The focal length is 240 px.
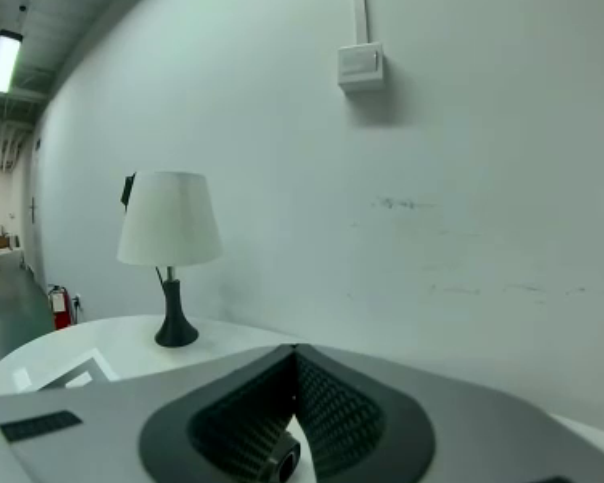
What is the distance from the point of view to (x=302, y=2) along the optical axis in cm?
44.7

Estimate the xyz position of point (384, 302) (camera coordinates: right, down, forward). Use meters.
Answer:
(0.159, 0.118, 0.453)

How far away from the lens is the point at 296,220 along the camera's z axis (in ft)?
1.691

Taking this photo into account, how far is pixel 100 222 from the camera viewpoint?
99.4 centimetres

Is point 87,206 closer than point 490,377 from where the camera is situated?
No

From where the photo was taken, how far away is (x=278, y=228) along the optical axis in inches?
21.09

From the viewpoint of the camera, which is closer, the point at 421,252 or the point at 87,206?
the point at 421,252

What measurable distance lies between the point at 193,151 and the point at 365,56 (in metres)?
0.518

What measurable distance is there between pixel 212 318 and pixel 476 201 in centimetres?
68.5

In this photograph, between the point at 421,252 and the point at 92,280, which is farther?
the point at 92,280

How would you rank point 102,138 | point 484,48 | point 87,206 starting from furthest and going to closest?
1. point 87,206
2. point 102,138
3. point 484,48

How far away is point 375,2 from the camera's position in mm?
381

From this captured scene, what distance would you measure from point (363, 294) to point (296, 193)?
250 millimetres

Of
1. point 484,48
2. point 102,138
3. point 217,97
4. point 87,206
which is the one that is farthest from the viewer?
point 87,206

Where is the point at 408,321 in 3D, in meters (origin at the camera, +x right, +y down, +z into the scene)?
(0.203, 0.154, 0.436)

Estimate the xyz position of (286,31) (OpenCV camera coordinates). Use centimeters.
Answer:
(-3.4, -52.1, 47.5)

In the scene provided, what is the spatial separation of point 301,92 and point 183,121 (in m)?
0.405

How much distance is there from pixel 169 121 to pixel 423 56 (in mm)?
749

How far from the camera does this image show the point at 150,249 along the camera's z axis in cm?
37.8

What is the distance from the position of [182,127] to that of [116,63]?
86.7cm

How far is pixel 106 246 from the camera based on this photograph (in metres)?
0.972

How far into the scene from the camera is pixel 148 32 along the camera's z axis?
741 millimetres

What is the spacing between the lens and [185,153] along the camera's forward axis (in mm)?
652
